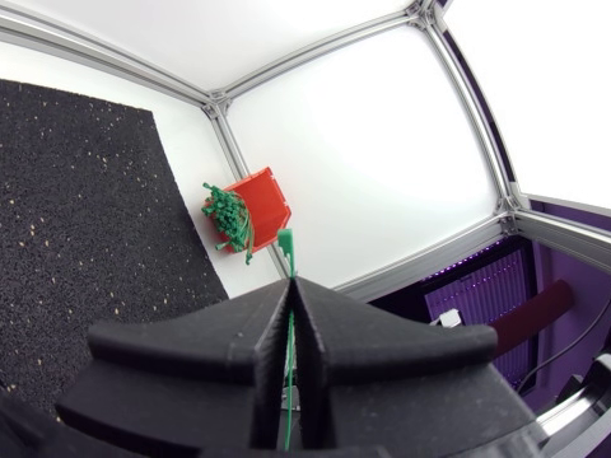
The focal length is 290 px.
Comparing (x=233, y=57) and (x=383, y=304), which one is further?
(x=383, y=304)

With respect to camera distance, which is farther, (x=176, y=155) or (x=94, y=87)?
(x=176, y=155)

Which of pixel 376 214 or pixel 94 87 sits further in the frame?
pixel 376 214

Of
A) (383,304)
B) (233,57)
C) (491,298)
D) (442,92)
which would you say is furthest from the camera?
(491,298)

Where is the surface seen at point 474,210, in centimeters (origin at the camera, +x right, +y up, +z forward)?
(54.1, 5.0, 81.2)

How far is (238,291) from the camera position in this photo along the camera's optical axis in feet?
1.95

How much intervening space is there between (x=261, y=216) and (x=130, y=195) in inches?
16.87

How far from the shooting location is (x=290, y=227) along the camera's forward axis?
89.6 centimetres

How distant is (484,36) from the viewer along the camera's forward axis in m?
0.51

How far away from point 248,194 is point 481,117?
29.28 inches

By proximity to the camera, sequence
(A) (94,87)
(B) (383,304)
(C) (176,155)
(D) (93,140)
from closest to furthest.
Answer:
(D) (93,140)
(A) (94,87)
(C) (176,155)
(B) (383,304)

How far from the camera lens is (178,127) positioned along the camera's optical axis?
603 millimetres

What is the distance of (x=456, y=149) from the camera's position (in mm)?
781

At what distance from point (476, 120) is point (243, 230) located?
0.75 metres

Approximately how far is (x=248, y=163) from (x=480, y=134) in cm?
73.9

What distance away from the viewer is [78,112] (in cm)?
28.4

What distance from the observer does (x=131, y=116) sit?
0.41 m

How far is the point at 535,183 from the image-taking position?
614 mm

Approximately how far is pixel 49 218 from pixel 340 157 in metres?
0.75

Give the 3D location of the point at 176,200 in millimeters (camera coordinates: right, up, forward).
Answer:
(-230, 49, 477)

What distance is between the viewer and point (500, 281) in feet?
8.25

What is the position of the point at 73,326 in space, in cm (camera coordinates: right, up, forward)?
(-22.3, -10.1, 20.3)

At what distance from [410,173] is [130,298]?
2.563ft
